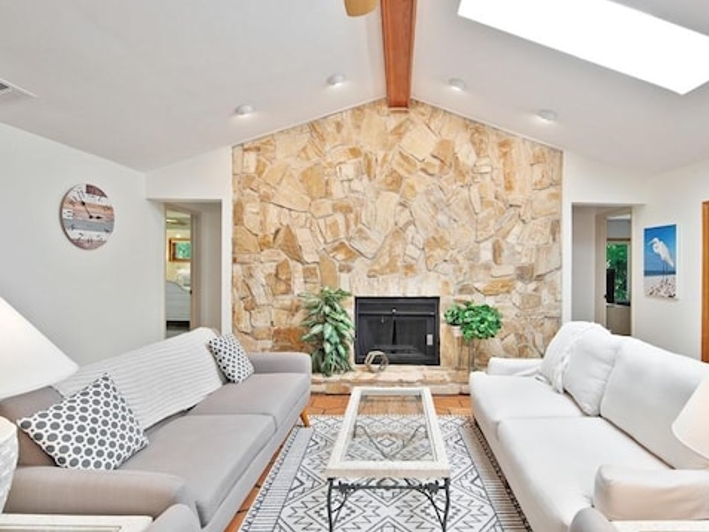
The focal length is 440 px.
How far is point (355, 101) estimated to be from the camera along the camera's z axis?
15.8 feet

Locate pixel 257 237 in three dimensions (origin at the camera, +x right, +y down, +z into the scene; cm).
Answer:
(-106, -33, 501)

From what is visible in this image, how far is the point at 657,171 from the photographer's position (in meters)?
4.28

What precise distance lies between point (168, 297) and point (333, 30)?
7004 mm

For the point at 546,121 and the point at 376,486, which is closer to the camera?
the point at 376,486

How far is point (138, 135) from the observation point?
159 inches

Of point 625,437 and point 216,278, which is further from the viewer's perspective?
point 216,278

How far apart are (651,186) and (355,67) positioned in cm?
337

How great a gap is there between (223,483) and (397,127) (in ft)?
13.3

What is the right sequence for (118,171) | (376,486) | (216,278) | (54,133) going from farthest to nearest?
(216,278), (118,171), (54,133), (376,486)

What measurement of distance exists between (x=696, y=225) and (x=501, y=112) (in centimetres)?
211

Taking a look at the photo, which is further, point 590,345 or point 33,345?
point 590,345

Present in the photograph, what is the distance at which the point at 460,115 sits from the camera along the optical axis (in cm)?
482

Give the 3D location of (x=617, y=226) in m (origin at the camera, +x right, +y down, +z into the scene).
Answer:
(4.34, -0.65, 6.81)

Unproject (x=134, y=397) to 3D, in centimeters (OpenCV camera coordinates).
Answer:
(-117, 71, 246)

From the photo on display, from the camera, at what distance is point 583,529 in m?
1.24

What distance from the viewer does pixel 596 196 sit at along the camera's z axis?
462 cm

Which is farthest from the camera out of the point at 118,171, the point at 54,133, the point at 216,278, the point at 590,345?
the point at 216,278

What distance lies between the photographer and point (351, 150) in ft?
16.2

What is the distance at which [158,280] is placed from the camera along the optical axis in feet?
16.8

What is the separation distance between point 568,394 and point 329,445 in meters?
1.72

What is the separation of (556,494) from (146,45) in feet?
10.8

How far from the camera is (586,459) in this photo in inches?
74.5
